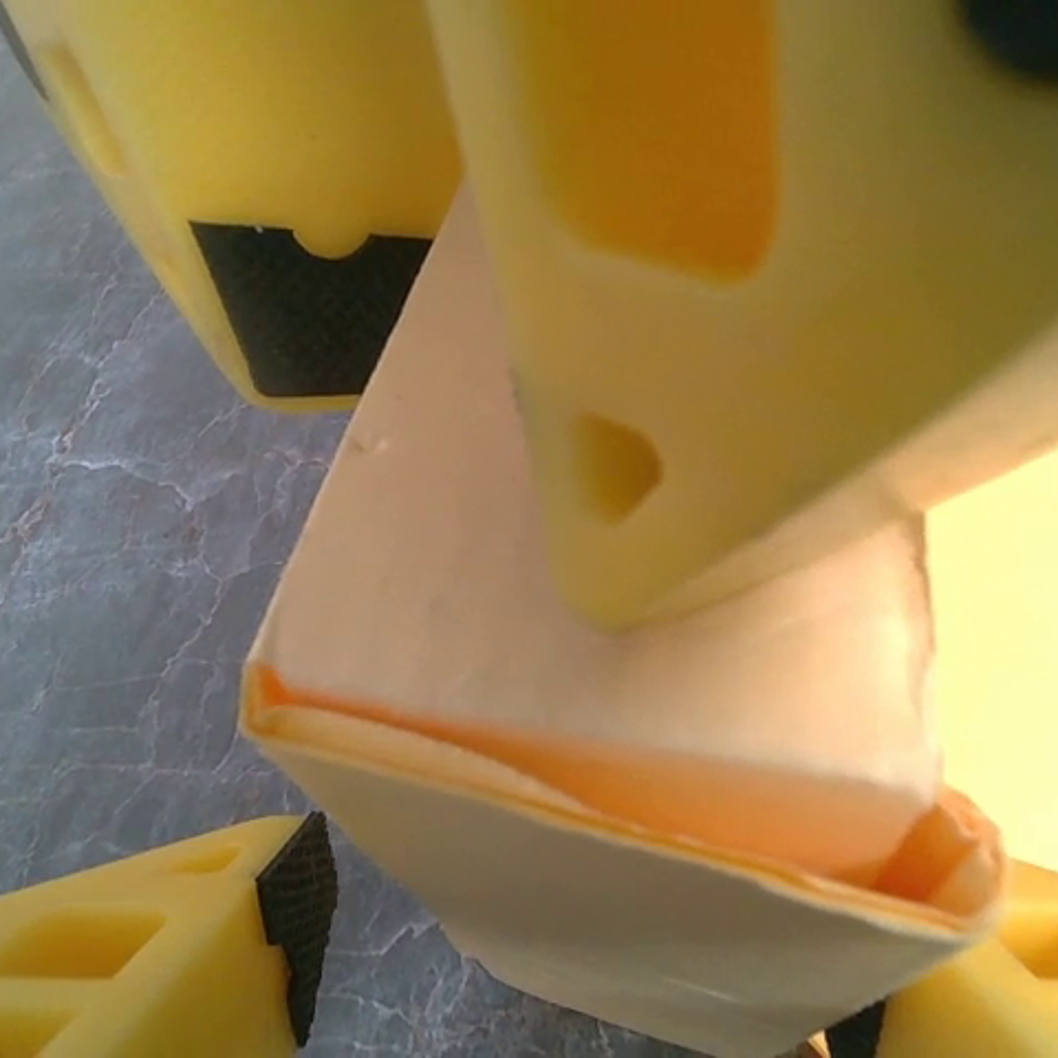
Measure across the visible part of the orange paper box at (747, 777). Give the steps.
True size ≈ 4.5 cm
Edge pixels: (331, 471), (972, 943)
Apparent size = sqrt((972 - 331)^2 + (943 - 471)^2) = 796 px
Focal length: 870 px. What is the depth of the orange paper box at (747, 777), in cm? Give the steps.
Depth = focal length * true size / apparent size = 870 * 4.5 / 796 = 4.9 cm
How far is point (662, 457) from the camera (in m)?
0.034
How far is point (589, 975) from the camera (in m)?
0.085
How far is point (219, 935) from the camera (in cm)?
6.6
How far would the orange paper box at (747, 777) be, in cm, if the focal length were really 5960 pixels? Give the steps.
Depth = focal length * true size / apparent size = 5960 * 4.5 / 796 = 33.7 cm
